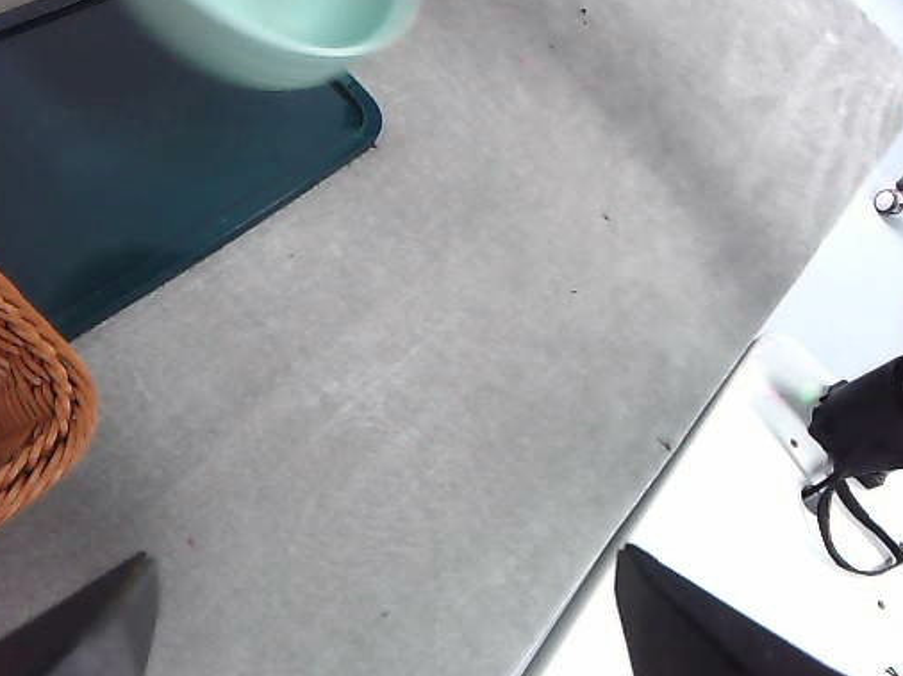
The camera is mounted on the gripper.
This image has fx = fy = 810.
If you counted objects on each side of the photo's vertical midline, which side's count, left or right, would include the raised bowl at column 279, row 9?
left
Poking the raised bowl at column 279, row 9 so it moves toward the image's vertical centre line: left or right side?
left
